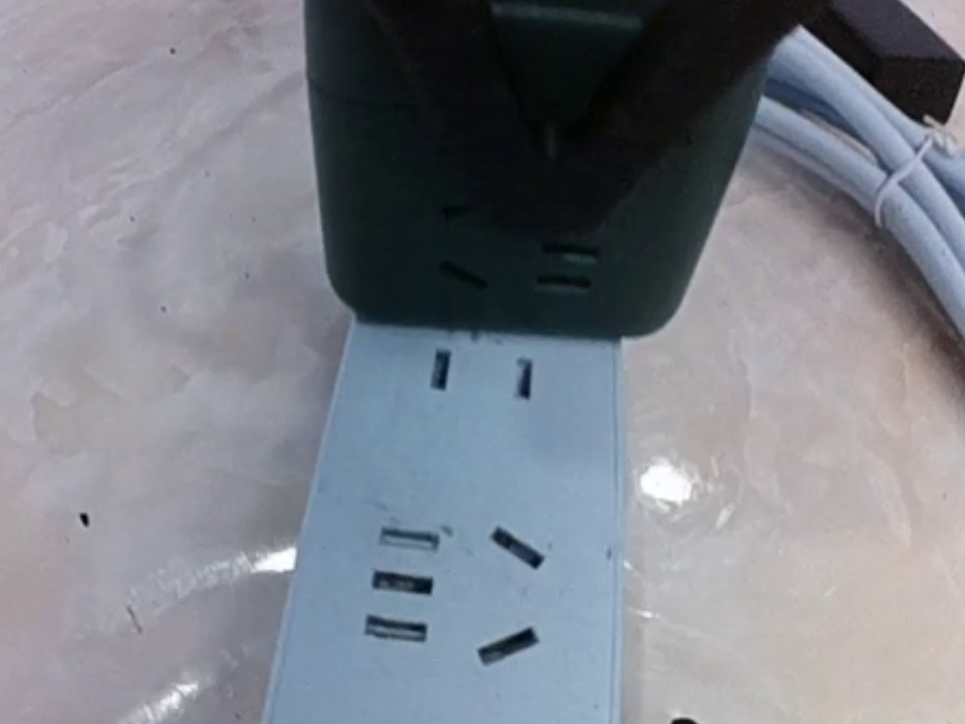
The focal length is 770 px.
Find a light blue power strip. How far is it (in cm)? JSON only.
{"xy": [444, 688], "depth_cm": 8.2}
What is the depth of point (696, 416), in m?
0.144
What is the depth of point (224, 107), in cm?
22.3
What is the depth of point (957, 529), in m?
0.123
